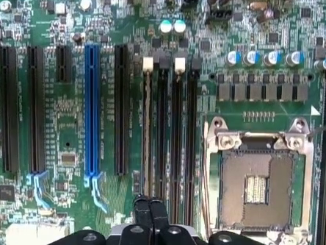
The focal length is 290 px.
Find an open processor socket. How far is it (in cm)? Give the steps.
Position in the image: (255, 187)
Opposite edges: (206, 183), (310, 187)
Size in pixels = √((310 - 206)² + (187 - 183)²) = 104 px
Real size ≈ 7.4 cm
Depth = focal length × real size / size in pixels = 290 × 7.4 / 104 = 20.6 cm
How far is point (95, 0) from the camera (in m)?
0.203
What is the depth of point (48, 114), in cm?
21.1
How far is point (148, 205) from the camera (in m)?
0.141
